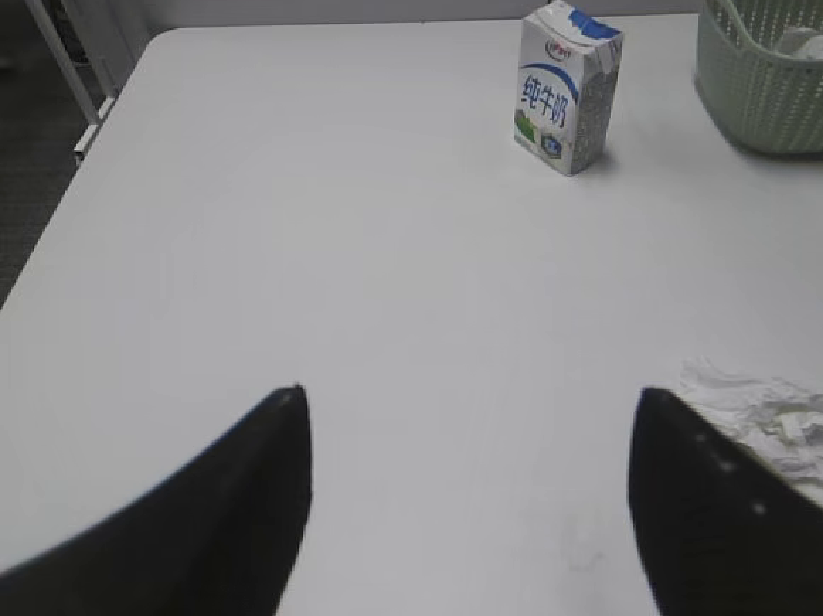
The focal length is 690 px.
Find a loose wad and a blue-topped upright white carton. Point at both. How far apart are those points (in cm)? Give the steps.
Loose wad: pixel (786, 417), depth ~ 36.5 cm
Blue-topped upright white carton: pixel (567, 91), depth ~ 47.4 cm
Offset across the image ~ 21.9 cm
Depth offset = 47.4 - 36.5 = 10.9 cm
Total distance = sqrt(offset across the image**2 + depth offset**2) = sqrt(21.9**2 + 10.9**2) = 24.5 cm
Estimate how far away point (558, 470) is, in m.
0.363
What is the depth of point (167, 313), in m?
0.438
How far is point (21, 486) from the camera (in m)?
0.361
